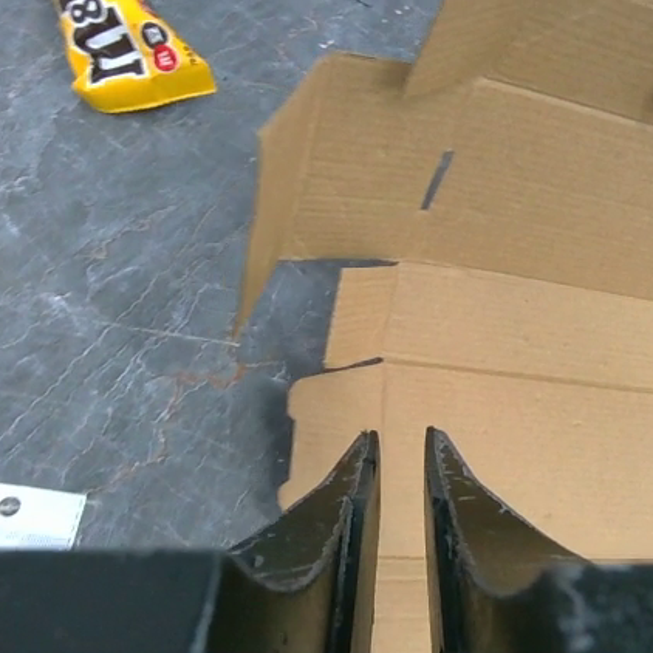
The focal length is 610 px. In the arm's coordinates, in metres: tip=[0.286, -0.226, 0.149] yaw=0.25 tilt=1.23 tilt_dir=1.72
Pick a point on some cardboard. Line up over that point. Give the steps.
Cardboard: at (570, 228)
Where the gripper would land: (321, 510)
Gap right in the picture ~ 0.098 m
Gap up in the picture ~ 0.120 m
Picture right, in the arm's axes = (cos(yaw), sin(yaw)) = (cos(0.25), sin(0.25)) = (0.969, 0.247)
Picture up, in the arm's axes = (-sin(yaw), cos(yaw)) = (-0.247, 0.969)
Move = gap right * picture right + gap up * picture up = 0.098 * (0.969, 0.247) + 0.120 * (-0.247, 0.969) = (0.065, 0.140) m
New position = tip + move = (0.286, -0.226) + (0.065, 0.140) = (0.351, -0.086) m
Distance to move = sqrt(0.065**2 + 0.140**2) = 0.154 m
Lined up already (within 0.02 m)? 0.154 >= 0.02, so no
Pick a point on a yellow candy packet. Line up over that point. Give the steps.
Yellow candy packet: at (129, 61)
Where the gripper would land: (321, 510)
Gap right in the picture ~ -0.105 m
Gap up in the picture ~ 0.202 m
Picture right, in the arm's axes = (cos(yaw), sin(yaw)) = (cos(0.25), sin(0.25)) = (0.969, 0.247)
Picture up, in the arm's axes = (-sin(yaw), cos(yaw)) = (-0.247, 0.969)
Move = gap right * picture right + gap up * picture up = -0.105 * (0.969, 0.247) + 0.202 * (-0.247, 0.969) = (-0.152, 0.170) m
New position = tip + move = (0.286, -0.226) + (-0.152, 0.170) = (0.134, -0.056) m
Distance to move = sqrt((-0.152)**2 + 0.170**2) = 0.228 m
Lined up already (within 0.02 m)? 0.228 >= 0.02, so no
